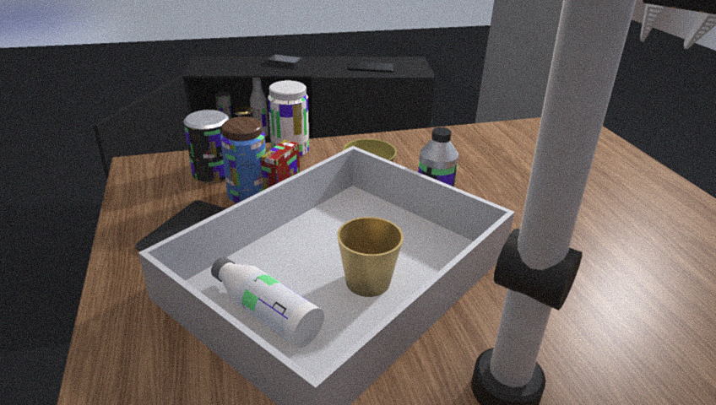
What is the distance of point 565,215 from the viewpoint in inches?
16.95

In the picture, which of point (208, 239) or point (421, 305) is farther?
point (208, 239)

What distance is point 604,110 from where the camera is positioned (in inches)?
15.06

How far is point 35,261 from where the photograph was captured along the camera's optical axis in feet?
7.25

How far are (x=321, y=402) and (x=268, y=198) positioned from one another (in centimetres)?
35.2

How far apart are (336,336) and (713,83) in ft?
15.55

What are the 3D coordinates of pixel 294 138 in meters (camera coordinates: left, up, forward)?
(0.119, 0.119, 1.005)

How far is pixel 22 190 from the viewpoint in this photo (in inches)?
104.96

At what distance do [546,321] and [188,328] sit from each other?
408mm

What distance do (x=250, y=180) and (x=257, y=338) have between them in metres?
0.37

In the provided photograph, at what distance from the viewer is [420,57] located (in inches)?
80.61

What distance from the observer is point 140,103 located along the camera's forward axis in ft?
5.32

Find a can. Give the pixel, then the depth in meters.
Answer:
[205,145], 0.903 meters

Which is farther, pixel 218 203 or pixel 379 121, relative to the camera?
pixel 379 121

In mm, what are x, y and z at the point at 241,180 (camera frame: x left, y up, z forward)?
(185, 34, 859)

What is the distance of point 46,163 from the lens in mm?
2902

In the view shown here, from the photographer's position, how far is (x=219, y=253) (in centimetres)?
75.5

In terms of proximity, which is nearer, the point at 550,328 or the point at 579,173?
the point at 579,173

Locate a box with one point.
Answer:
[280, 163]
